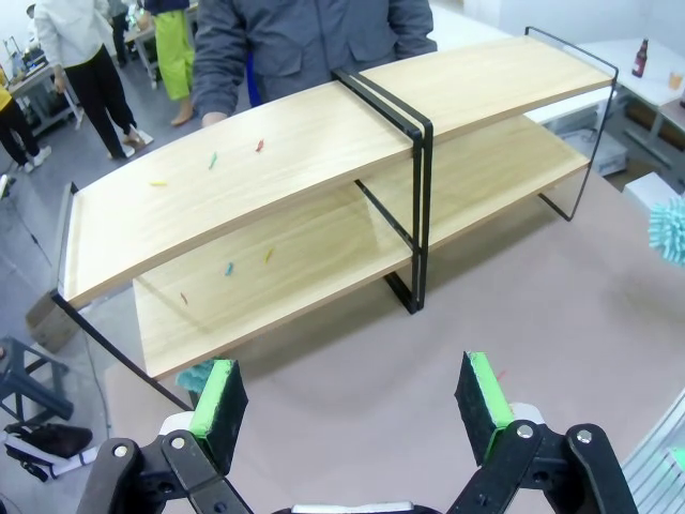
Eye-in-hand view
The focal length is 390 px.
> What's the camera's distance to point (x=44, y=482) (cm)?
119cm
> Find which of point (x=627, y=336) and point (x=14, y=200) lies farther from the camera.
Point (x=14, y=200)
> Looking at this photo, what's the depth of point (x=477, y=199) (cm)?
57cm
